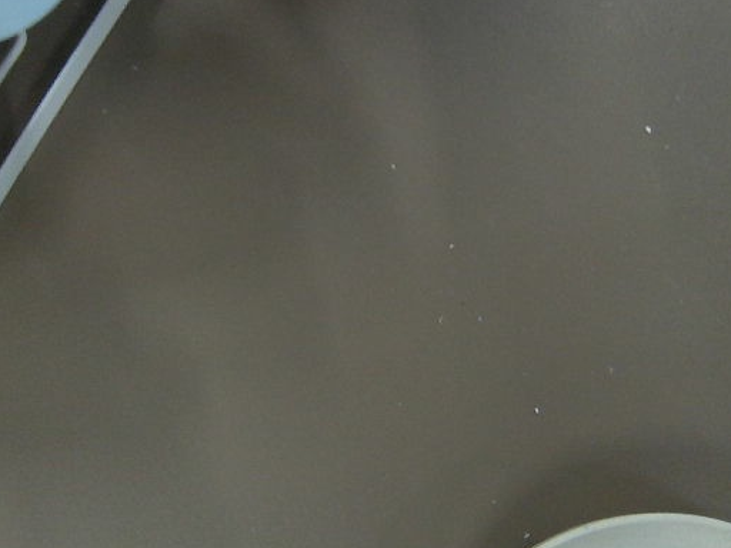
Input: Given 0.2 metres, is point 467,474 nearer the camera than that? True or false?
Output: false
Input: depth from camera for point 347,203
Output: It's roughly 0.301 metres from the lens.
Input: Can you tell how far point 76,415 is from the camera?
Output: Estimated at 0.289 metres.
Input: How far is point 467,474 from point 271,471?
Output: Estimated: 0.088 metres.
